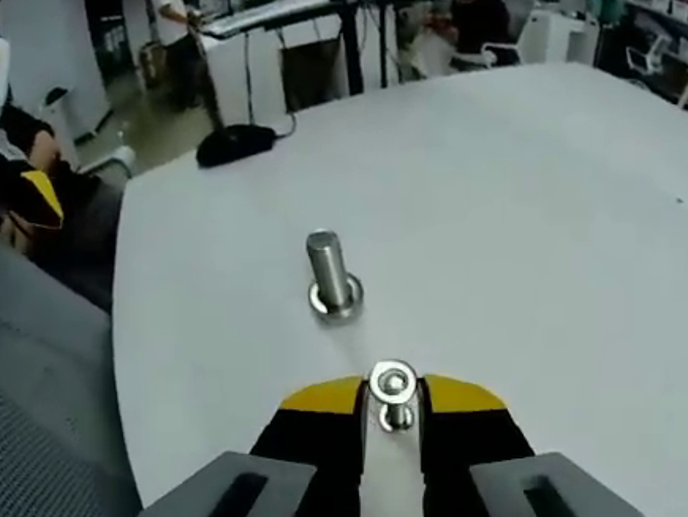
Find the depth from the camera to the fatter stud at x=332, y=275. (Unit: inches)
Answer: Looks like 7.8 in.
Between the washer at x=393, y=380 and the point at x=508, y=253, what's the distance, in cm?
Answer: Estimated: 17.3 cm.
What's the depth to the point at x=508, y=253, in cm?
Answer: The camera is 24.7 cm from the point at x=508, y=253.
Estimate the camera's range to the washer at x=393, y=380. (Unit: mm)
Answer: Maybe 126 mm.
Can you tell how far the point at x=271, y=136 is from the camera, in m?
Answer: Close to 0.413 m.
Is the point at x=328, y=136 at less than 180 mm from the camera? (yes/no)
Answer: No.
